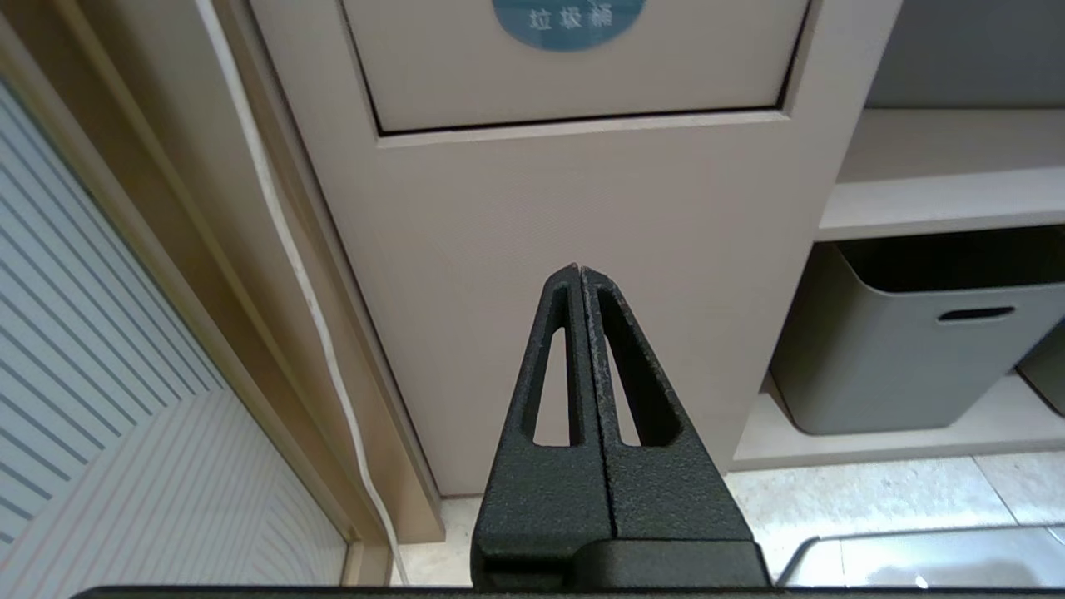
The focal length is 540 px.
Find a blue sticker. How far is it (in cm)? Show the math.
Pixel: (563, 26)
Endpoints: (502, 25), (631, 25)
Span in pixels = 631 - 502 = 129 px
Actual span ≈ 8.4 cm
Distance = focal length · actual span / span in pixels = 540 · 8.4 / 129 = 35.2 cm
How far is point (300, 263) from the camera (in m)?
0.374
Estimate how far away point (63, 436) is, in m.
0.282
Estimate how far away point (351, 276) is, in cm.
48.3
